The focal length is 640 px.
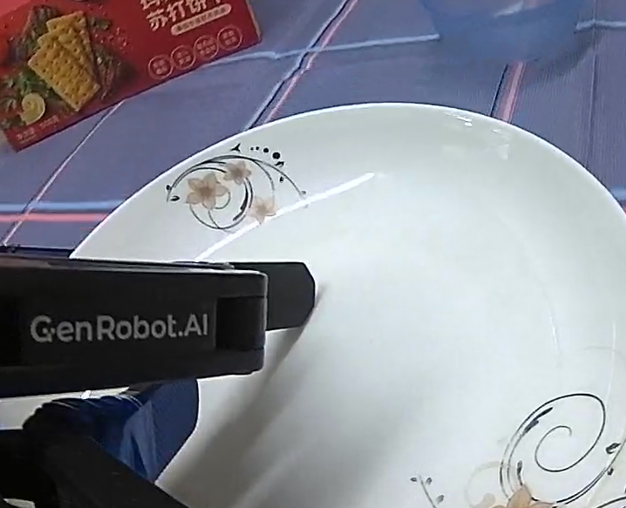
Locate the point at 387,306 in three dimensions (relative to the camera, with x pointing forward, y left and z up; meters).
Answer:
(0.163, -0.019, -0.013)

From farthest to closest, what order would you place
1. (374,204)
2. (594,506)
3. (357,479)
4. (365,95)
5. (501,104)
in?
(365,95) → (501,104) → (374,204) → (357,479) → (594,506)

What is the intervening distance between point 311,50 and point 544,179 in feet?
1.07

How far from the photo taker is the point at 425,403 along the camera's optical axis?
0.14m

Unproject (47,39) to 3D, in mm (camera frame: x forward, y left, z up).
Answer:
(442, 204, 155)

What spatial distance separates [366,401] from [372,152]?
0.229 feet

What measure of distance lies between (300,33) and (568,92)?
227 mm

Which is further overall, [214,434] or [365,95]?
[365,95]

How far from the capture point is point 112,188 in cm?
39.2

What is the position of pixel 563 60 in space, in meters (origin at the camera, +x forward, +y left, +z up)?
(0.333, -0.138, 0.108)

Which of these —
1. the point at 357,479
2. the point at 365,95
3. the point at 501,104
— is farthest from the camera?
the point at 365,95

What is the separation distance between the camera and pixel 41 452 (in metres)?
0.08

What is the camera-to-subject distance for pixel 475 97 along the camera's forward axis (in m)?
0.33

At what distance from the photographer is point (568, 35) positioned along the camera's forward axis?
13.03 inches

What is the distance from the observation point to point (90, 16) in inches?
17.26

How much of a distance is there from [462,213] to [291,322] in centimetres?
5.2

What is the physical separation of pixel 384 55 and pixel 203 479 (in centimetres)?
31.7

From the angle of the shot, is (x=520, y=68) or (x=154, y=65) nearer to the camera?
(x=520, y=68)

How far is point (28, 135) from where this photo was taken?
48.4cm

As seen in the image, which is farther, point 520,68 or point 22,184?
point 22,184

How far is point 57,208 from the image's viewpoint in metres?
0.40

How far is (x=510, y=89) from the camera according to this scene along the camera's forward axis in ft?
1.08

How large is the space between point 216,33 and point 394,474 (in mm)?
404
